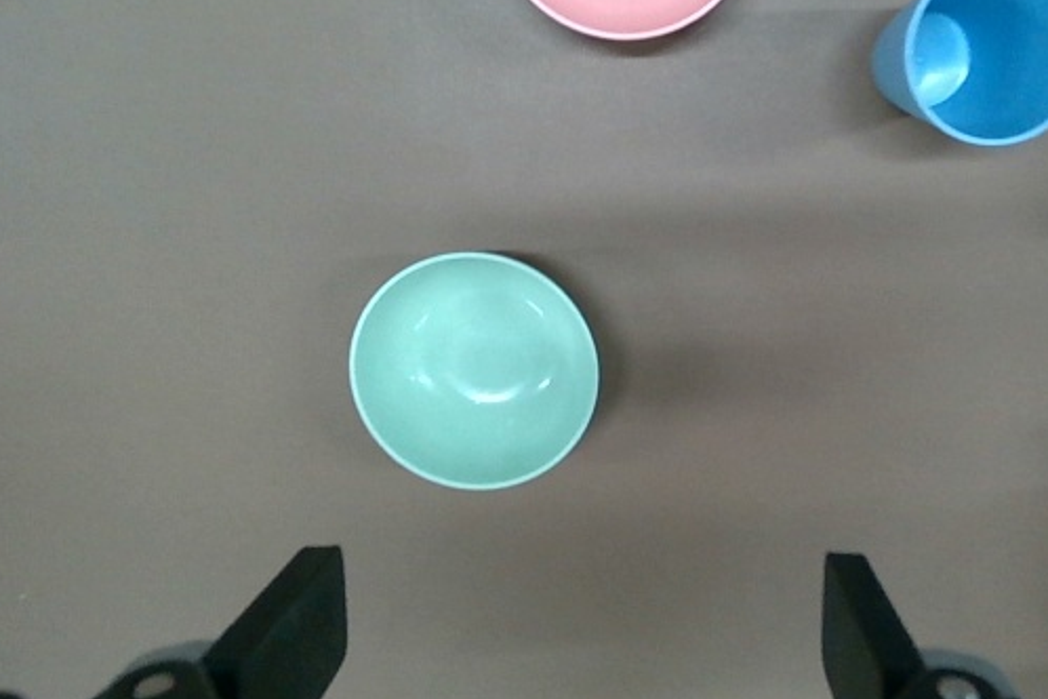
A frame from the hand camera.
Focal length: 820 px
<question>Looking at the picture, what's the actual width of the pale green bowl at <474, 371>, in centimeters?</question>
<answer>13.6 cm</answer>
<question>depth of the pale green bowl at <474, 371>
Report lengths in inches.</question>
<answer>19.3 in</answer>
